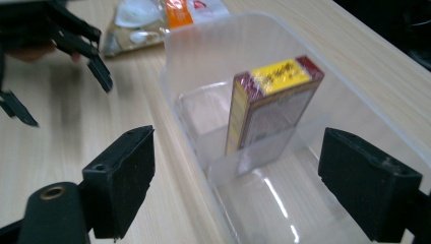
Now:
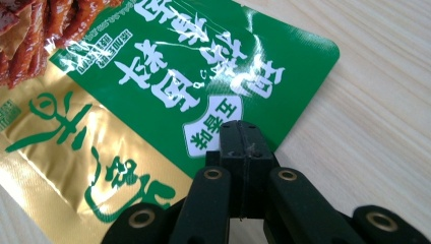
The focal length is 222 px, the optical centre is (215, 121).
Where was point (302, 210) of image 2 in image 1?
on the gripper
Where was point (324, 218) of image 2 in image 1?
on the gripper
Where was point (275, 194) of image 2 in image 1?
on the gripper
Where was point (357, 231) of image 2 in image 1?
on the gripper
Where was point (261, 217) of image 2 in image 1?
on the gripper
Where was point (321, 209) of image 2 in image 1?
on the gripper
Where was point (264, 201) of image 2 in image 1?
on the gripper
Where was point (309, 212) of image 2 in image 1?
on the gripper
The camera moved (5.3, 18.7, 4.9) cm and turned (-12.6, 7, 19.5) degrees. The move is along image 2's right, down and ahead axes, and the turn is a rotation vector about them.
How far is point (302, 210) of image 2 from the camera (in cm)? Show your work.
In image 1: it moves with the camera, so can't triangulate
Depth by eye ≈ 5.5 cm
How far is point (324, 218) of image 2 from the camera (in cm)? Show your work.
In image 1: it moves with the camera, so can't triangulate
Depth by eye ≈ 5.2 cm
